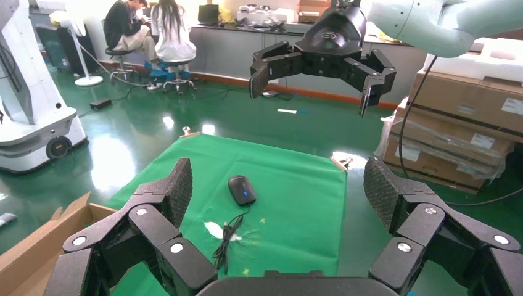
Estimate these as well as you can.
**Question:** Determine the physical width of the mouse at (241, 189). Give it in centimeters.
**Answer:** 6.2

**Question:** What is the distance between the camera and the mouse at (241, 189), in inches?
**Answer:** 29.5

